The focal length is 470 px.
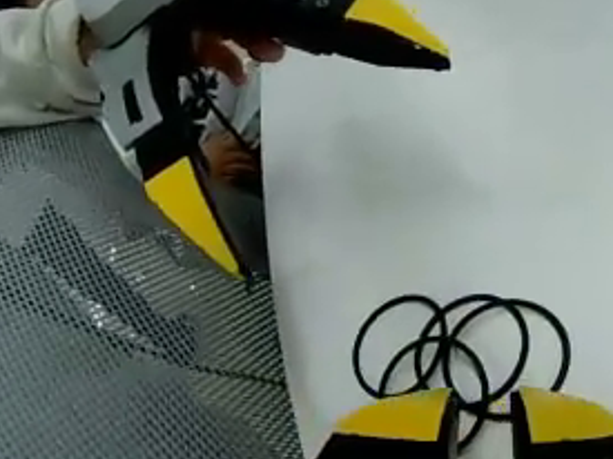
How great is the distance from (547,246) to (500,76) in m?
0.123

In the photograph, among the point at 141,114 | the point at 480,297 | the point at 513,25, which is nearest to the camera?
the point at 480,297

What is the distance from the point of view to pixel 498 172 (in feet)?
0.643

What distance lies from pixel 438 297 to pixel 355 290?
0.043m

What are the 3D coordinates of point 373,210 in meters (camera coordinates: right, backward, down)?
(0.034, -0.237, -0.010)

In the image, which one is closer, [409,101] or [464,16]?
[409,101]

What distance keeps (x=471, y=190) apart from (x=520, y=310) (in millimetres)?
68

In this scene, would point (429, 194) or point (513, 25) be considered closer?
point (429, 194)

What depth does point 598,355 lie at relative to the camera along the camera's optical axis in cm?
12.3

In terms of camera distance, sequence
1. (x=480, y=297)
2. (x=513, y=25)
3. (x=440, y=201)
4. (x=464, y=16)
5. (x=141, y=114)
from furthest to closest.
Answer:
(x=464, y=16), (x=513, y=25), (x=440, y=201), (x=141, y=114), (x=480, y=297)

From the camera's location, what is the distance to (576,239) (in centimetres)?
15.1

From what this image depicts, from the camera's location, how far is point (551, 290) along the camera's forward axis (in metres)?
0.147

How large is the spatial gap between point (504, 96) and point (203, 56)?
0.173 m

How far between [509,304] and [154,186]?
0.450 feet

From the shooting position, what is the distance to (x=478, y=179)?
202 mm

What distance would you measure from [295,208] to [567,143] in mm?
161

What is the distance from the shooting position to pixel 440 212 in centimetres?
20.5

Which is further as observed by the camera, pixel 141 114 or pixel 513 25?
pixel 513 25

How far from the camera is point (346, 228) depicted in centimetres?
24.3

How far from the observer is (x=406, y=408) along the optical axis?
0.093 metres

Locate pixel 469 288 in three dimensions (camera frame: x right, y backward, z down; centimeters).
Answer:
(6.1, -17.2, 2.3)

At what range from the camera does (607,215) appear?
147mm

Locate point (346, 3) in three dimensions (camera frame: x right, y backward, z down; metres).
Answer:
(0.013, -0.183, -0.094)
